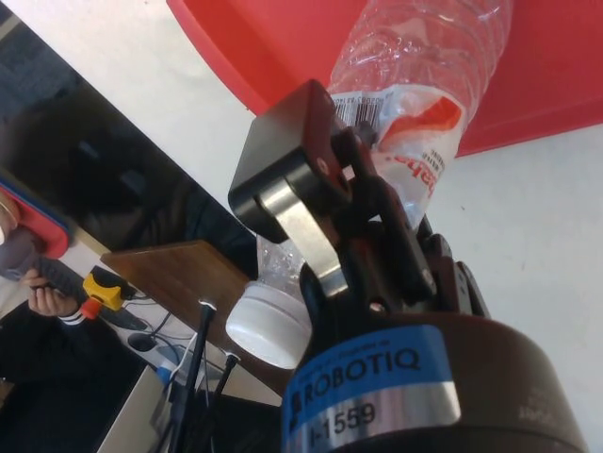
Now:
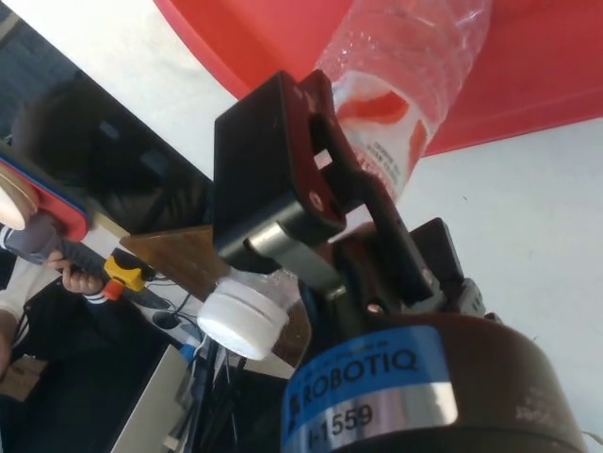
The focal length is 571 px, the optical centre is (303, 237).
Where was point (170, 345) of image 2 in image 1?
[147, 366]
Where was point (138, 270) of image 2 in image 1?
[118, 288]
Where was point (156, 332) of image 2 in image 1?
[131, 355]
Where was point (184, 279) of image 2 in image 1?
[166, 298]
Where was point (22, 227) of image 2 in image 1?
[1, 242]
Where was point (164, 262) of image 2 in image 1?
[146, 280]
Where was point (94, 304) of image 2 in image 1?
[69, 325]
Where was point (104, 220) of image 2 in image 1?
[85, 236]
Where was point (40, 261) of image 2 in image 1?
[17, 278]
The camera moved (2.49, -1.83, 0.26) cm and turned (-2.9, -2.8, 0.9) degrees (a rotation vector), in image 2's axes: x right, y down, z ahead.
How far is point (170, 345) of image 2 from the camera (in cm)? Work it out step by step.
In image 1: (147, 366)
Lens distortion: small
With the camera's turn undone = (147, 366) rotated by (2.9, 2.8, -0.9) degrees = (180, 337)
Disparity in x = 180 - 170 = 10 px
Pixels from centre = 180 - 303 = -123 px
Depth = (focal length * move right - pixels from centre * move ahead) / disparity = (571 * 2.49 - (-123) * 0.26) / 10 = (1421.79 - (-31.98)) / 10 = 1453.77 / 10 = 145.4 cm
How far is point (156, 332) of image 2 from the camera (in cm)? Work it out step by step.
In image 1: (131, 355)
Lens distortion: small
With the camera's turn undone = (131, 355) rotated by (2.9, 2.8, -0.9) degrees = (164, 326)
Disparity in x = 164 - 156 = 8 px, too small to triangulate
Estimated depth ~ 175.1 cm
